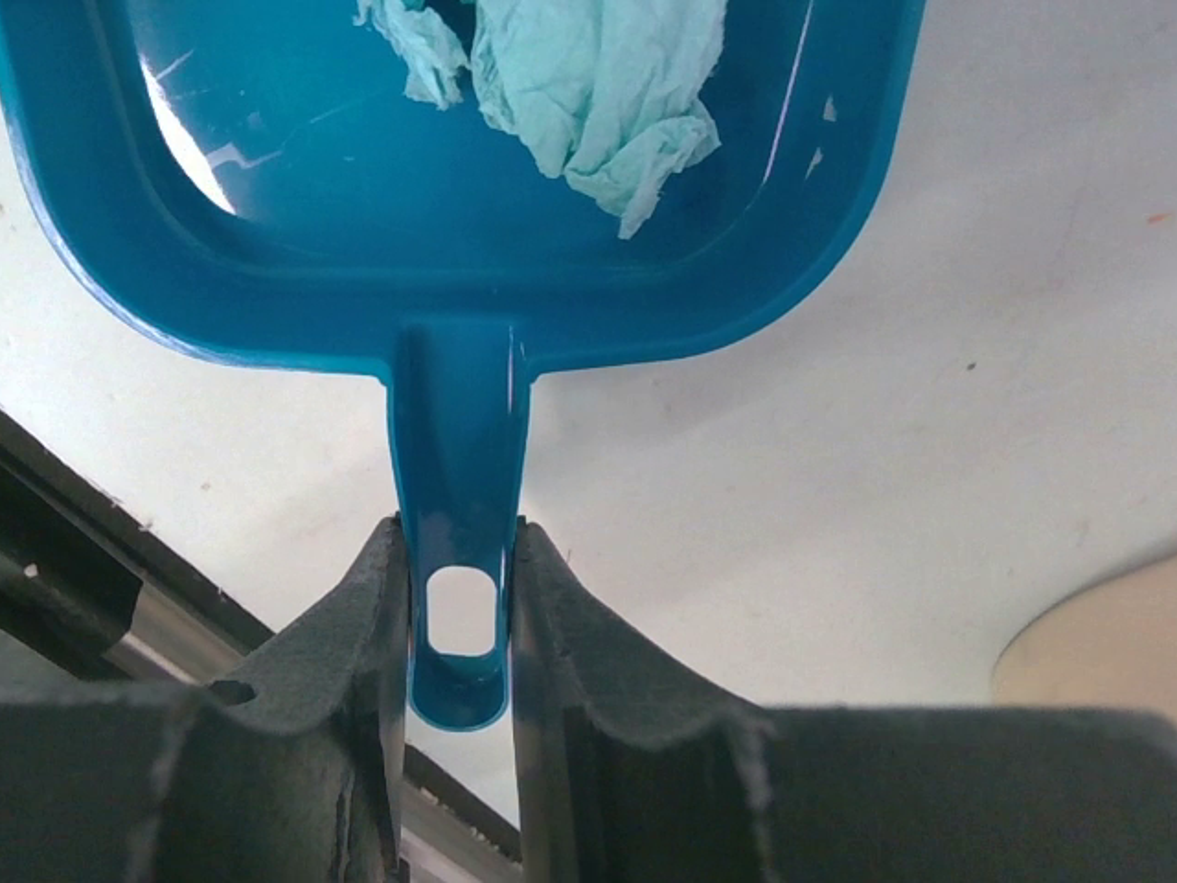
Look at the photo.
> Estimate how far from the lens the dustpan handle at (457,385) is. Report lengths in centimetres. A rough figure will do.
~12 centimetres.
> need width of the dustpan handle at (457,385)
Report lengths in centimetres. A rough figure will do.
~2 centimetres.
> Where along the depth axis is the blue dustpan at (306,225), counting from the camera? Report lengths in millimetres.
~133 millimetres.
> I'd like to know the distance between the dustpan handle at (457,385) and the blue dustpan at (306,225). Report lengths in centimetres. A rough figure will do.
~4 centimetres.
